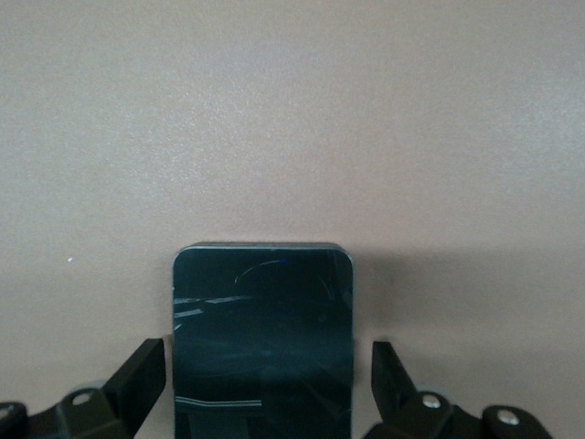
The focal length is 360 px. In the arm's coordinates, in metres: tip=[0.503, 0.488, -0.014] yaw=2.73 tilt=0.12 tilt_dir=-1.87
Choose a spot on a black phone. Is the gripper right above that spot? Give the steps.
Black phone: at (263, 339)
Where the gripper would land: (271, 349)
Offset right in the image: about -0.001 m
Offset up in the image: about 0.013 m
Image right, in the arm's axes = (cos(yaw), sin(yaw)) = (cos(2.73), sin(2.73)) = (-0.916, 0.400)
Image up, in the arm's axes = (-sin(yaw), cos(yaw)) = (-0.400, -0.916)
Move = offset right * image right + offset up * image up = -0.001 * (-0.916, 0.400) + 0.013 * (-0.400, -0.916) = (-0.004, -0.012) m
Target = tip + move = (0.503, 0.488) + (-0.004, -0.012) = (0.499, 0.476) m
Distance to move = sqrt((-0.004)^2 + (-0.012)^2) = 0.013 m
Lined up (within 0.02 m)? 0.013 < 0.02, so yes
